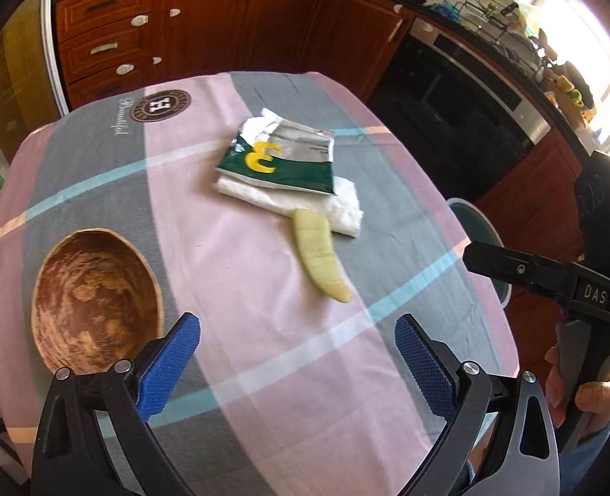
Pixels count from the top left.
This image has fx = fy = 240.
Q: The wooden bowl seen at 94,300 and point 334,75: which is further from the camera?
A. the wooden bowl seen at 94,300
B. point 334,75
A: B
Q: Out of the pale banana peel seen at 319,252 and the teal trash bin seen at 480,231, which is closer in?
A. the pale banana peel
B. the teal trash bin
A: A
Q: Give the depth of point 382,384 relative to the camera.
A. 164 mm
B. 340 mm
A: A
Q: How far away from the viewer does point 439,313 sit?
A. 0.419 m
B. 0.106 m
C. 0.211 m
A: C
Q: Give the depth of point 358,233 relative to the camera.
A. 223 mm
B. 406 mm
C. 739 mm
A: A
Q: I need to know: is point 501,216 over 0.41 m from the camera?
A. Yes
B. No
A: A
